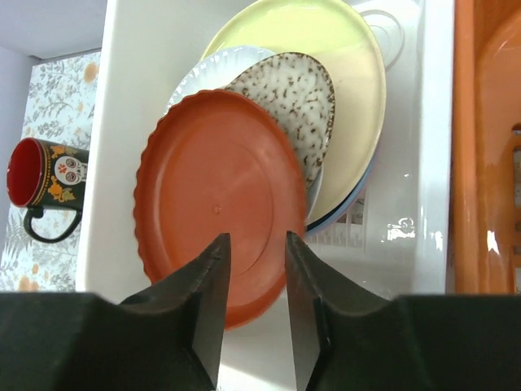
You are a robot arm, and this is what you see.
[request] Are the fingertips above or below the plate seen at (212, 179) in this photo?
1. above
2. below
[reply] 2.
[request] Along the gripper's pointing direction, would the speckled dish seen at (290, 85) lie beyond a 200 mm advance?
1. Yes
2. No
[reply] 2.
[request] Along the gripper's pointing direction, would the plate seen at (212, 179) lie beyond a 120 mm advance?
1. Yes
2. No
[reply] 2.
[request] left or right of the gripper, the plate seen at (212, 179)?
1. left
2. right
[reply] 1.
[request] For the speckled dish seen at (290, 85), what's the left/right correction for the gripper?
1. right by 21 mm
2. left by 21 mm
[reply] 1.
